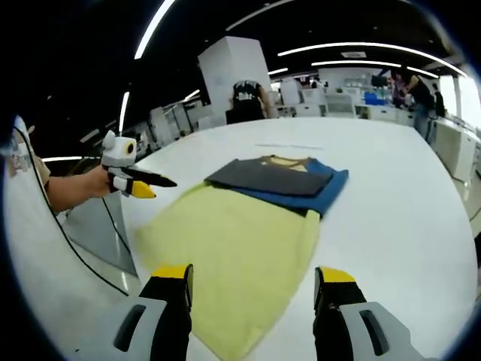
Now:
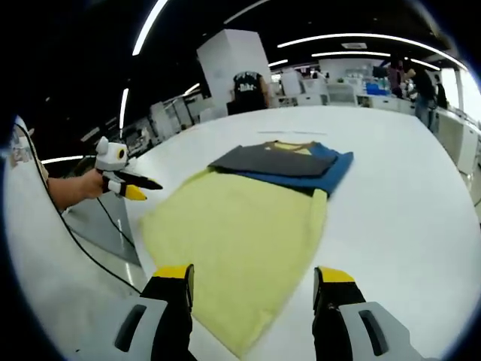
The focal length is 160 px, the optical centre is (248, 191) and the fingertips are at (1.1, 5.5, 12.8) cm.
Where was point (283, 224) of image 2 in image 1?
[276, 244]
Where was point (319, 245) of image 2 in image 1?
[309, 264]
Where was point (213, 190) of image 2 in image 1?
[209, 205]
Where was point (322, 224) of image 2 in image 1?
[313, 244]
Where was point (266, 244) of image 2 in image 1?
[259, 262]
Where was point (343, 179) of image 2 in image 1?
[338, 198]
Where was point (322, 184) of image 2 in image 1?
[316, 204]
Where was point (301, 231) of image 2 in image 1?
[293, 251]
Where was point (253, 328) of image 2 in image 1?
[245, 341]
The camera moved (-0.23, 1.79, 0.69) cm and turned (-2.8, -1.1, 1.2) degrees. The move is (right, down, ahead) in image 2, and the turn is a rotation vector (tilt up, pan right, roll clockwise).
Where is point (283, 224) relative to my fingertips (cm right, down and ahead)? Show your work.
Match in image 1: (276, 244)
Lens distortion: too large to triangulate
Depth by eye ≈ 19.9 cm
Right of the camera ≈ 4.6 cm
Down from the camera ≈ 4.3 cm
Offset = (right, down, depth) - fingertips = (4.6, 4.3, 19.9) - (1.1, 5.5, 12.8) = (3.5, -1.2, 7.1) cm
Between the fingers? no
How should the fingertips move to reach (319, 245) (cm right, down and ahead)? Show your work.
Match in image 1: (309, 264)
Lens distortion: too large to triangulate
Depth by eye ≈ 16.2 cm
Right of the camera ≈ 8.1 cm
Down from the camera ≈ 6.2 cm
Offset = (right, down, depth) - fingertips = (8.1, 6.2, 16.2) - (1.1, 5.5, 12.8) = (7.0, 0.7, 3.4) cm
Between the fingers? no
